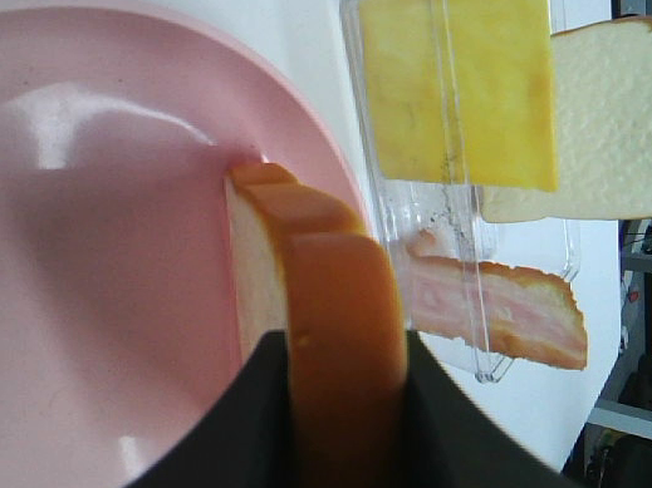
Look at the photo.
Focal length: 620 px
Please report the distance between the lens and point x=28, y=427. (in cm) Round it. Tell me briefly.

Point x=28, y=427 appears at a camera distance of 17 centimeters.

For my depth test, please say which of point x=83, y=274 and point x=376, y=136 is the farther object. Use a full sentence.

Checking point x=83, y=274 against point x=376, y=136, the farther from the camera turns out to be point x=376, y=136.

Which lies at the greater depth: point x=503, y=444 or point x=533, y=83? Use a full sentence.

Of the pair point x=503, y=444 and point x=533, y=83, the one farther out is point x=533, y=83.

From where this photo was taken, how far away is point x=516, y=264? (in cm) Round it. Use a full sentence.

The distance from the camera to point x=516, y=264 comes out to 41 centimeters.

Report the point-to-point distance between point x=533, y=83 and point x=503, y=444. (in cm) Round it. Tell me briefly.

The distance separating point x=533, y=83 and point x=503, y=444 is roughly 17 centimeters.

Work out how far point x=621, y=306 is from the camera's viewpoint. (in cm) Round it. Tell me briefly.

The z-distance from the camera to point x=621, y=306 is 68 centimeters.

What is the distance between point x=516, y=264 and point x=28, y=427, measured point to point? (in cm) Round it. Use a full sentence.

The segment joining point x=516, y=264 and point x=28, y=427 has a length of 32 centimeters.

